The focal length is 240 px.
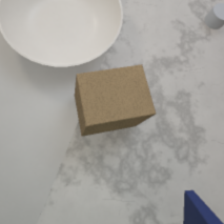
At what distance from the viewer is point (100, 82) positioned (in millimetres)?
280

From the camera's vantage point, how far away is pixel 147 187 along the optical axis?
1.176 feet

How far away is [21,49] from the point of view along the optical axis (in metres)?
0.331

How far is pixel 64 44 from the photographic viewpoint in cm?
37.6

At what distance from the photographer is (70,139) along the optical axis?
0.351 meters

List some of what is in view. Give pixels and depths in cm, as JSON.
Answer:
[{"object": "cap", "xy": [219, 16], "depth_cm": 41.0}, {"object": "box", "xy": [112, 99], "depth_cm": 27.9}, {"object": "bowl", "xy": [59, 14], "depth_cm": 38.6}]

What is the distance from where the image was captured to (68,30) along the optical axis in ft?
1.257

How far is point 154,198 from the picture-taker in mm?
357
